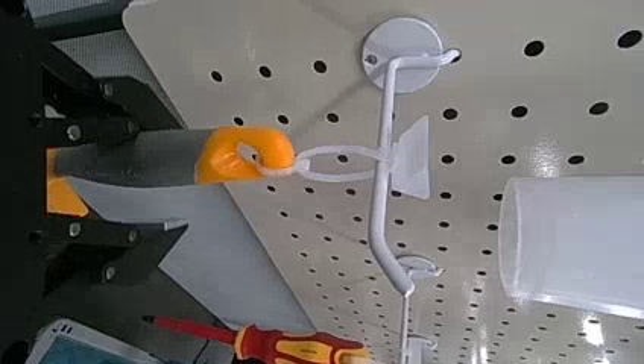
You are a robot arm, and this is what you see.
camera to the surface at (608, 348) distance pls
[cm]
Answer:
Approx. 28.7 cm.
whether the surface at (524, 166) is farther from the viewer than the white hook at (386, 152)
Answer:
Yep.
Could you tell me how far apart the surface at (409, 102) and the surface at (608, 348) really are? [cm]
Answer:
Approx. 30.7 cm.
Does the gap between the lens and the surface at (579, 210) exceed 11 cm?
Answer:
Nope.
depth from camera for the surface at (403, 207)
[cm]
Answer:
Approx. 21.2 cm.
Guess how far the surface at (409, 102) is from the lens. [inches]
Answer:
Approx. 6.1 in.
